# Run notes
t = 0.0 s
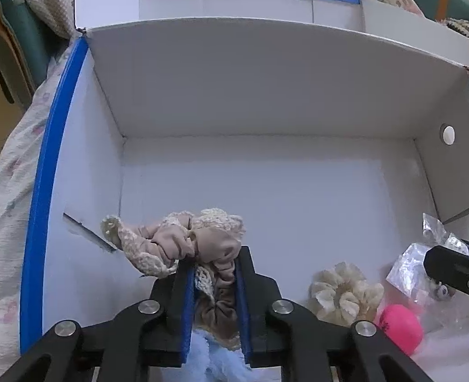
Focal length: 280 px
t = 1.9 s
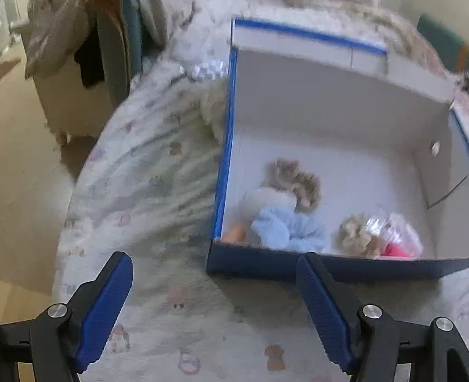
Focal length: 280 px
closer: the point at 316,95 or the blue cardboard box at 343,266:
the blue cardboard box at 343,266
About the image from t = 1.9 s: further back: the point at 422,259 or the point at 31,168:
the point at 31,168
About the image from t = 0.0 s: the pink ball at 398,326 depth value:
16.3 centimeters
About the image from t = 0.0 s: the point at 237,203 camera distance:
22.8 centimeters
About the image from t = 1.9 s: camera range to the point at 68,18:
43.0 centimeters
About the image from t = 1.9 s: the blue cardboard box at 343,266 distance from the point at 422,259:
7.4 centimeters
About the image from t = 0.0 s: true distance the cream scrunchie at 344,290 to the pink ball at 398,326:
5.5 centimeters
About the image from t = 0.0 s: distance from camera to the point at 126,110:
20.5 centimeters
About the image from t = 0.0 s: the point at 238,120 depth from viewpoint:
23.4 centimeters
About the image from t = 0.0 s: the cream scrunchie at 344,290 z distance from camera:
18.9 centimeters
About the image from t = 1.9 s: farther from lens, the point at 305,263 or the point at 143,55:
the point at 143,55
